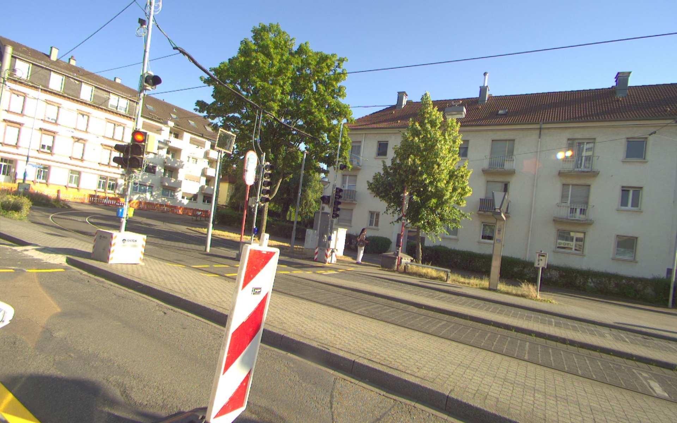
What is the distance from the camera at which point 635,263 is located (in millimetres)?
20457

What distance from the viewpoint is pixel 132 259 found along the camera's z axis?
7534 millimetres

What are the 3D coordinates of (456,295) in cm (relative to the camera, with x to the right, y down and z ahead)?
(383, 236, 1150)

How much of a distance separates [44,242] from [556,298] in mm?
17698

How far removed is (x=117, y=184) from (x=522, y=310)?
49.2m

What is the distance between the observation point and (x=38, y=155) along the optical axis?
126ft

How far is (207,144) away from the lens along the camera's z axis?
55.4 meters

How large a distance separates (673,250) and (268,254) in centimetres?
2298

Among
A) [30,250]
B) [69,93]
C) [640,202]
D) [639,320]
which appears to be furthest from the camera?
[69,93]

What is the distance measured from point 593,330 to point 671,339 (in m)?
1.99

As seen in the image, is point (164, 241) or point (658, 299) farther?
point (658, 299)

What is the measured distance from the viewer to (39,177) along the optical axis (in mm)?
36363

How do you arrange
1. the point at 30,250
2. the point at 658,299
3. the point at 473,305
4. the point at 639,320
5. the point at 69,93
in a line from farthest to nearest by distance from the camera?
the point at 69,93
the point at 658,299
the point at 639,320
the point at 473,305
the point at 30,250

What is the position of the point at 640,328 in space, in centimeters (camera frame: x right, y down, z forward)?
(817, 280, 947)

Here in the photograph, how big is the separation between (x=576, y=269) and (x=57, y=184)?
51.0m

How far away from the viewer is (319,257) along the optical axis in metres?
15.3

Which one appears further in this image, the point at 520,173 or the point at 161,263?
the point at 520,173

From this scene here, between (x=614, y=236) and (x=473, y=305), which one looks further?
(x=614, y=236)

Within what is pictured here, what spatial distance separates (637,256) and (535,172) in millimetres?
7389

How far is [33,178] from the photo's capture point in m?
38.1

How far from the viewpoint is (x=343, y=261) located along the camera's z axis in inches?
663

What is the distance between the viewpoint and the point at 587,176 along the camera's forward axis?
22.0m

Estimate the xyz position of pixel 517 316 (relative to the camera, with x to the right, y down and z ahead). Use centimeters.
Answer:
(469, 244, 921)
